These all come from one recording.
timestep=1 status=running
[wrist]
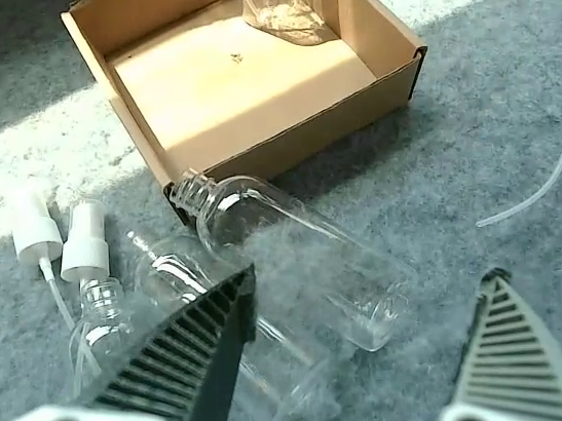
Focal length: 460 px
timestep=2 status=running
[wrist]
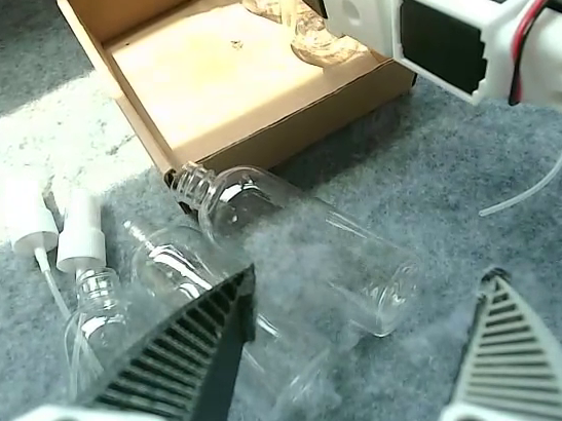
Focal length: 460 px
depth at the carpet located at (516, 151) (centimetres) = 24.8
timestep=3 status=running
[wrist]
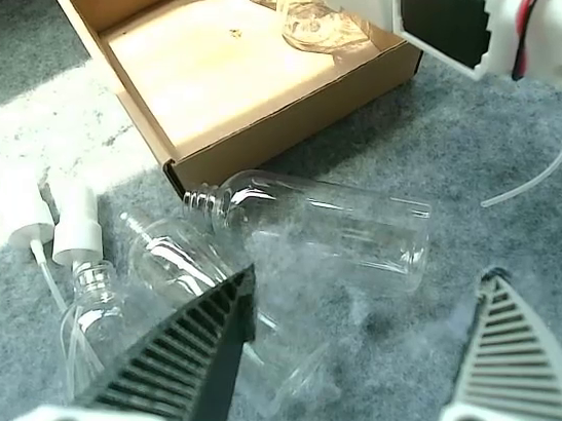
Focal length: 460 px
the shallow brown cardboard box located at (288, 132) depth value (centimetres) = 23.4
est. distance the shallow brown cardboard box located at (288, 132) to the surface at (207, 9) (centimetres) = 12.4
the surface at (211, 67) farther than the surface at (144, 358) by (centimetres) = 18.6
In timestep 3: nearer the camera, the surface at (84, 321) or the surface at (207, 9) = surface at (84, 321)
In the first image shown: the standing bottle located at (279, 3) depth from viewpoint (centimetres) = 31.6
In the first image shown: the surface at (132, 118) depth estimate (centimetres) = 23.6
